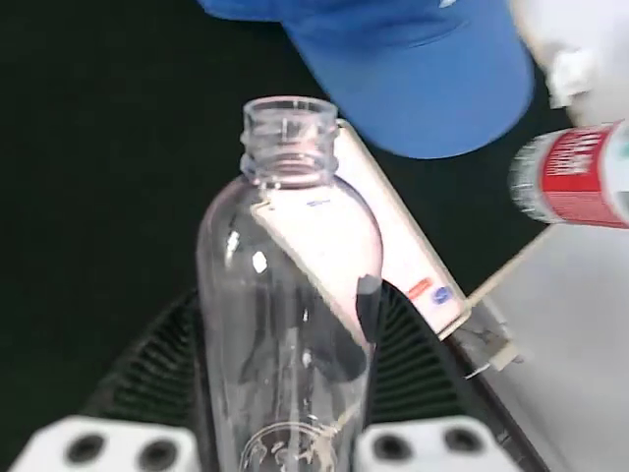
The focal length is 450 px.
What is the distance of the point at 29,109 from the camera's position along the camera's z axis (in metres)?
0.247

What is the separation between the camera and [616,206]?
232mm

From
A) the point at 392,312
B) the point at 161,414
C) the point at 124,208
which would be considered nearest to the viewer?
the point at 161,414

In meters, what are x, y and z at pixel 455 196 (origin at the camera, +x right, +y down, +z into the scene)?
(0.101, -0.024, 0.306)

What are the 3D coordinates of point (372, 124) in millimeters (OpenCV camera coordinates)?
(41, -68, 282)

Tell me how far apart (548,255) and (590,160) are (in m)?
0.179

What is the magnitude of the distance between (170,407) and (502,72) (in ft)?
0.904

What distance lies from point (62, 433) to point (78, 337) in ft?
0.689

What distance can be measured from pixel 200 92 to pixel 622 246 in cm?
34.1

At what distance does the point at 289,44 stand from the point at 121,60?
0.098 meters

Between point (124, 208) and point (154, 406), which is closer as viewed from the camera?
point (154, 406)

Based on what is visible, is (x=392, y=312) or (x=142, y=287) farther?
(x=142, y=287)

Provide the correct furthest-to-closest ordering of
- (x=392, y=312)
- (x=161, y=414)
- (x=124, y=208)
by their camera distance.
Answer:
(x=124, y=208) > (x=392, y=312) > (x=161, y=414)

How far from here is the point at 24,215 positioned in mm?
251

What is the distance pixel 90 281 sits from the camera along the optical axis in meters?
0.262

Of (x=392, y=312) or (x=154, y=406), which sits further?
(x=392, y=312)

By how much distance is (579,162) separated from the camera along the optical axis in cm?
24.8

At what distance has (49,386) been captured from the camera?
0.859 feet

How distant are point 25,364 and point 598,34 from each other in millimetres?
409

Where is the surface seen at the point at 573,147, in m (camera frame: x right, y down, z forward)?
(0.152, -0.049, 0.257)

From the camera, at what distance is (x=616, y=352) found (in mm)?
391

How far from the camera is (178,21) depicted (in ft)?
0.852

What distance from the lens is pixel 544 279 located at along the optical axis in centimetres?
41.0
